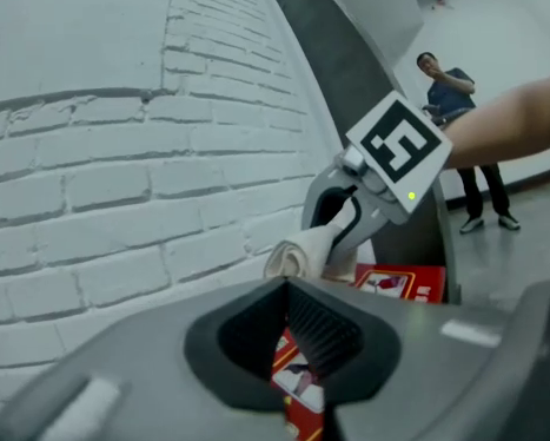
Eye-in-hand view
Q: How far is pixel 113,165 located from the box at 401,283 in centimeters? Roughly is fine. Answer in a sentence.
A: Measured in 3D, the distance from pixel 113,165 to the box at 401,283 is 45 centimeters.
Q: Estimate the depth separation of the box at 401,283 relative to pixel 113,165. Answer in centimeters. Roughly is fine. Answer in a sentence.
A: The offset in depth of the box at 401,283 relative to pixel 113,165 is 4 centimeters.
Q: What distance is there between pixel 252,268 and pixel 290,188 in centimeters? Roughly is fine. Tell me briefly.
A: The distance from pixel 252,268 to pixel 290,188 is 19 centimeters.
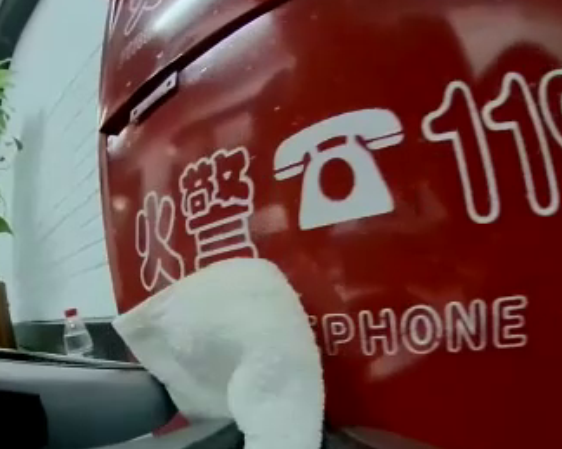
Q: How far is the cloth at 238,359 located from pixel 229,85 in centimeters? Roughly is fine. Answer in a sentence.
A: Measured in 3D, the distance from the cloth at 238,359 to pixel 229,85 is 12 centimeters.
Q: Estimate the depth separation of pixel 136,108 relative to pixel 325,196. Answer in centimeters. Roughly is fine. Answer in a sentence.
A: The offset in depth of pixel 136,108 relative to pixel 325,196 is 7 centimeters.
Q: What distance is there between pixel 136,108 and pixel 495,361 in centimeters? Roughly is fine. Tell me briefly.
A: The distance from pixel 136,108 to pixel 495,361 is 23 centimeters.
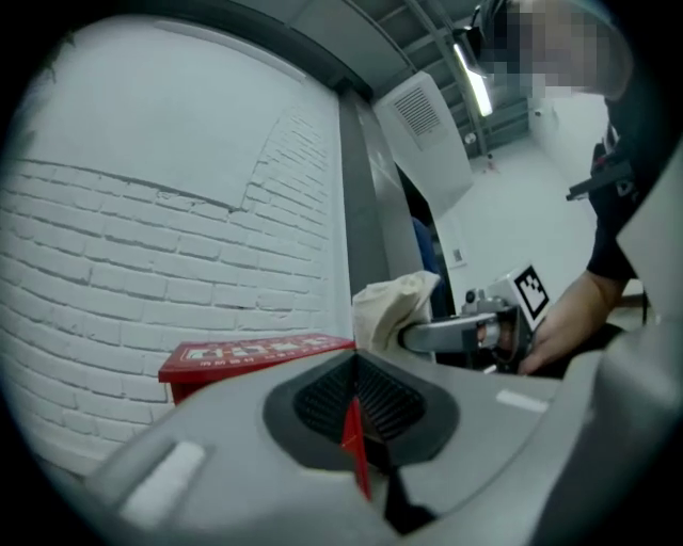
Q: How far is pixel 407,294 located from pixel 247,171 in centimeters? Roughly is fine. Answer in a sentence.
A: Measured in 3D, the distance from pixel 407,294 to pixel 247,171 is 70 centimeters.
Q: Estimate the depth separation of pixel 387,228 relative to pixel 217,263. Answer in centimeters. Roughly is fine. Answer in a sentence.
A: The offset in depth of pixel 387,228 relative to pixel 217,263 is 25 centimeters.
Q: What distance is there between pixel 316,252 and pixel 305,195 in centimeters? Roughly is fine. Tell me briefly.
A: The distance from pixel 316,252 to pixel 305,195 is 28 centimeters.
